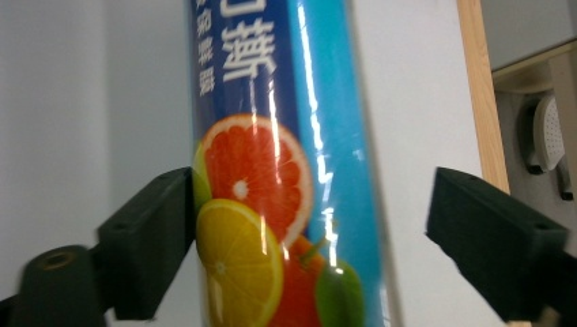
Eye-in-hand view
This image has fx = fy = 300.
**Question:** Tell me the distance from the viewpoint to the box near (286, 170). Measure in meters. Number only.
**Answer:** 0.075

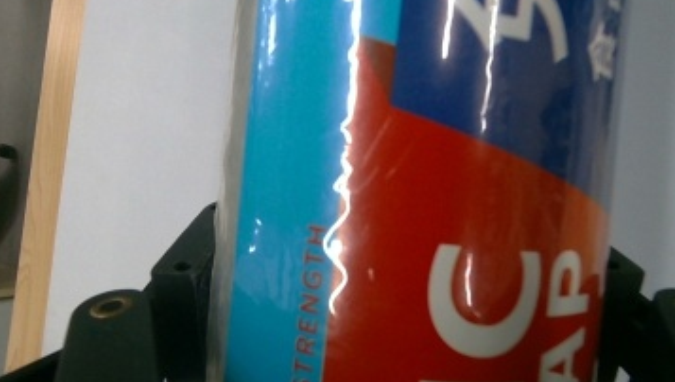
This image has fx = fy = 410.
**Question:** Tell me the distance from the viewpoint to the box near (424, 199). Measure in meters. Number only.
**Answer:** 0.053

